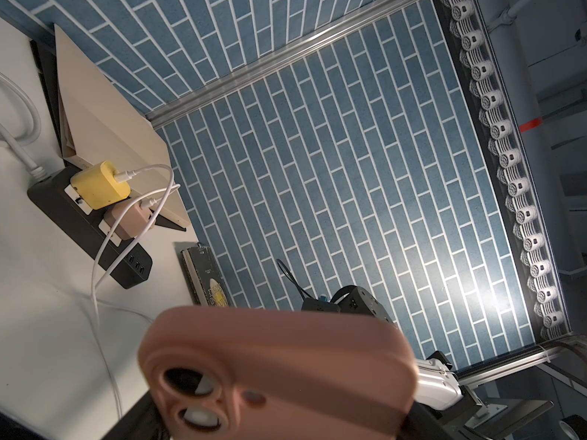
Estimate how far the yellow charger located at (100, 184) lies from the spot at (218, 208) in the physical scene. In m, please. Best guess: 0.463 m.
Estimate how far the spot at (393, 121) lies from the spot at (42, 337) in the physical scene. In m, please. Best guess: 0.839 m.
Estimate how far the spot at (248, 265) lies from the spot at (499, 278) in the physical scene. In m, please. Best guess: 0.753 m.
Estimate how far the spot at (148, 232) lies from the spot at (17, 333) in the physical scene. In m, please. Best guess: 0.265 m.
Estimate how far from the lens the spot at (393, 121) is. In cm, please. That's 76.1 cm.
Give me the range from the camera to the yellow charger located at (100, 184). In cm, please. The depth is 27.3 cm.
